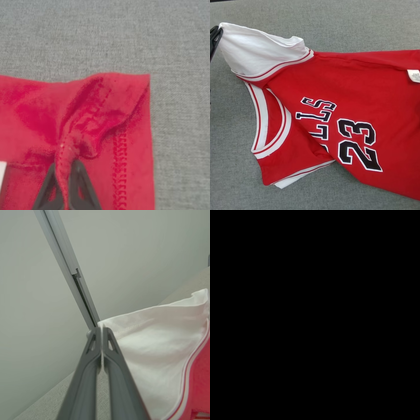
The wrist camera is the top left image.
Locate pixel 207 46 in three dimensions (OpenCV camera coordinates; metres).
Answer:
(0.057, -0.032, 0.159)

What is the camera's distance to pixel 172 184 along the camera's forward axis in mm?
102

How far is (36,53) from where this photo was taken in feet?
0.48

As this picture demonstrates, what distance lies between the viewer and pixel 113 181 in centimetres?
9.7

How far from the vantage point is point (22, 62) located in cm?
14.1

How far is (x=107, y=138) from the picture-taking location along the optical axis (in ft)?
0.36

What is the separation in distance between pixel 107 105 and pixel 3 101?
0.159ft

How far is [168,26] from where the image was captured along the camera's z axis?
17.0 centimetres

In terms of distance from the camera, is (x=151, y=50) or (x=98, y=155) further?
(x=151, y=50)

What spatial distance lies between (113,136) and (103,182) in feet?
0.07

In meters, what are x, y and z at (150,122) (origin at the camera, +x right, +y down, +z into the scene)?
(0.021, 0.008, 0.121)

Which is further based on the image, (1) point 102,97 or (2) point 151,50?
(2) point 151,50

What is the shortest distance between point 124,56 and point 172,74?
0.091 ft

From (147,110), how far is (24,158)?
60 millimetres

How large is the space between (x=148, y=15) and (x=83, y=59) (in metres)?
0.06

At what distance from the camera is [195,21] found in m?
0.17

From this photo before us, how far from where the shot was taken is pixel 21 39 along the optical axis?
0.505ft

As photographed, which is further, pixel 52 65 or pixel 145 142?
pixel 52 65

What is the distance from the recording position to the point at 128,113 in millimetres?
111

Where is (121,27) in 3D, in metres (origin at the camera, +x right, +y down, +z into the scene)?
(0.009, -0.047, 0.167)
